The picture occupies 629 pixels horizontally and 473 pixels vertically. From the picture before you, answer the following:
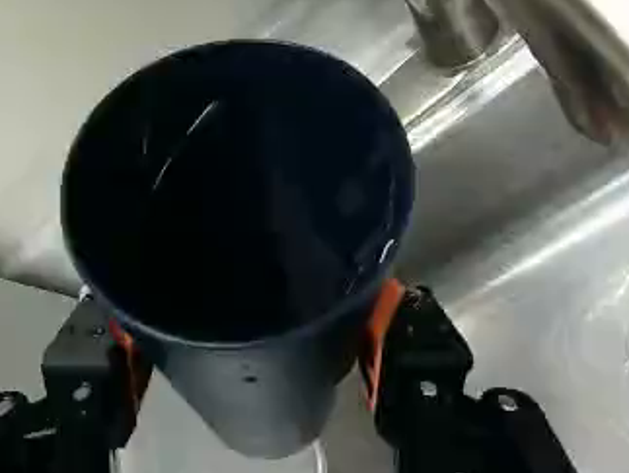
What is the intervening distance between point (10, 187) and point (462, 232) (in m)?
0.462

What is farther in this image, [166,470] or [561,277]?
[561,277]

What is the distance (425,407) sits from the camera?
4.95 inches

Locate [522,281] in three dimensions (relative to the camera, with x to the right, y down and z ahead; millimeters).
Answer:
(194, 40, 475)

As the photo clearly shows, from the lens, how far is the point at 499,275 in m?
0.482

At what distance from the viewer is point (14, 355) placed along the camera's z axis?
42.0cm

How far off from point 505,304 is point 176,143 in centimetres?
41.8

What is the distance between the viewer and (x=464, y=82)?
369 mm

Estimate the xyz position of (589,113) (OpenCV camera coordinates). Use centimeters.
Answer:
(8.3, -3.8, 14.9)

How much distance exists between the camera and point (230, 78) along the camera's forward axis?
129 millimetres

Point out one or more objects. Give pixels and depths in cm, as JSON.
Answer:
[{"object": "dark blue cup", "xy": [234, 187], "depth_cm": 16.2}]

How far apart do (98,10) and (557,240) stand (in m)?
0.456

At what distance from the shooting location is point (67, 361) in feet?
0.379

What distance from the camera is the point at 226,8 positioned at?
15.24 inches

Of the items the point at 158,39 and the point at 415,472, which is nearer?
the point at 415,472

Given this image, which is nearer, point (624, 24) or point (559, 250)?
point (624, 24)

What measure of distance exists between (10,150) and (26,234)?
124 millimetres

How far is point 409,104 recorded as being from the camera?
38.8 cm
